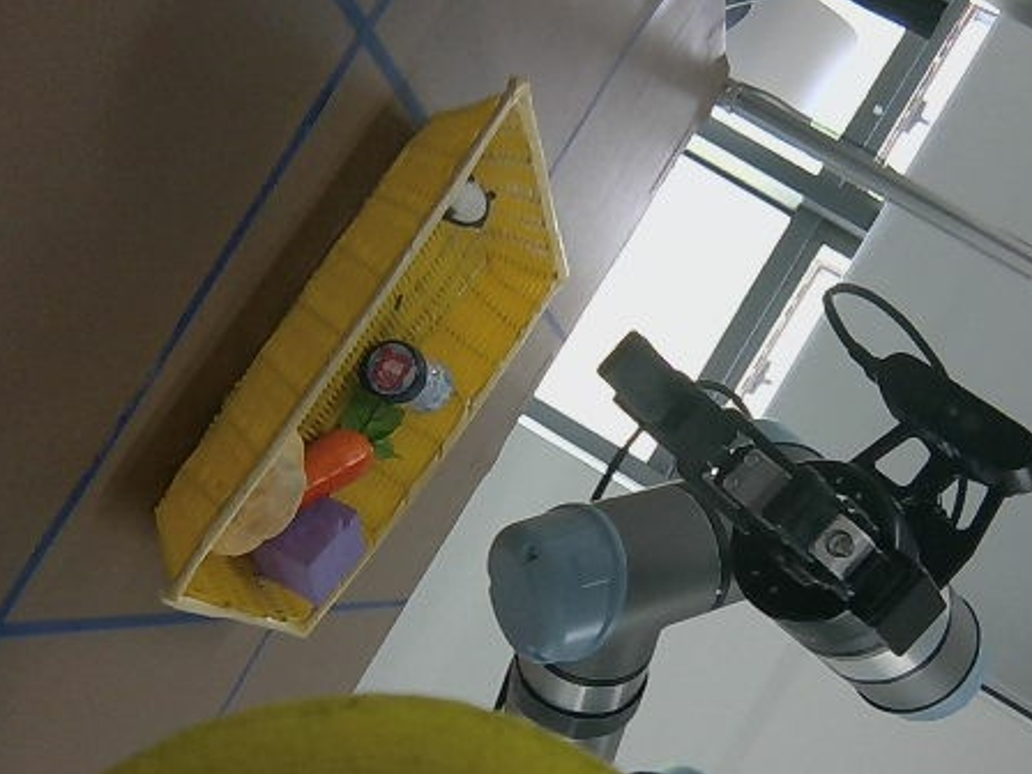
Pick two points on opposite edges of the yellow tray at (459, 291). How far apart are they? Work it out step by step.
Physical span ≈ 39.9 cm
Edge pixels: (206, 613), (538, 137)
Apparent span = √((538 − 206)² + (613 − 137)²) = 580 px
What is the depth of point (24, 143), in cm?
44.0
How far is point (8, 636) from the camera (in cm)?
63.2
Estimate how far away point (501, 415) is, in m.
1.298
